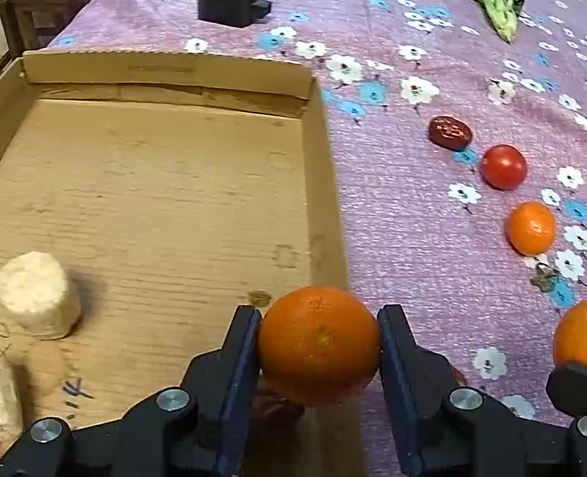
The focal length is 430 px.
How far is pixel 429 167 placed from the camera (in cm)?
27.0

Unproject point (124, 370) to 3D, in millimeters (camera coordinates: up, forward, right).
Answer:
(-57, 169, -72)

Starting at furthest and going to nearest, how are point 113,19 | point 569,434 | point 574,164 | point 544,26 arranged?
1. point 544,26
2. point 113,19
3. point 574,164
4. point 569,434

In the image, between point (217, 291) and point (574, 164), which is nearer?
point (217, 291)

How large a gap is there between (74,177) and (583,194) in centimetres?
34.6

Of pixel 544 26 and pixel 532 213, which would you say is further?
pixel 544 26

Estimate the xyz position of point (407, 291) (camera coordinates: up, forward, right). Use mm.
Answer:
(-28, 216, 58)

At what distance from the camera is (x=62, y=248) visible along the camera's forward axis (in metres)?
0.196

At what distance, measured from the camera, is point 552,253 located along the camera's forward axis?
0.239 meters

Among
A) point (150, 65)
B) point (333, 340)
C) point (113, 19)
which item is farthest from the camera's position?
point (113, 19)

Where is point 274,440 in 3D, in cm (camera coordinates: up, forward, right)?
(-8.3, 16.4, -0.9)

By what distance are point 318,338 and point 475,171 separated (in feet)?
0.708

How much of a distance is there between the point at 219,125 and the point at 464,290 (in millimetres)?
177

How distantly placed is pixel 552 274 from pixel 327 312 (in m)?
0.188

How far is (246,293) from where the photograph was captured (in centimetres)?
20.2

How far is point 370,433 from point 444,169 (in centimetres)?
17.6

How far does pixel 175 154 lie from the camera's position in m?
0.245

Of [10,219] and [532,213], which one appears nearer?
[10,219]

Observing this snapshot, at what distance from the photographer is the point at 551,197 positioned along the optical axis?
0.878ft

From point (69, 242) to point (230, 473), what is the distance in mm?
165

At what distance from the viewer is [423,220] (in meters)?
0.243

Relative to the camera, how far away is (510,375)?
0.628ft

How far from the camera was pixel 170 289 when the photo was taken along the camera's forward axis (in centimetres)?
19.6
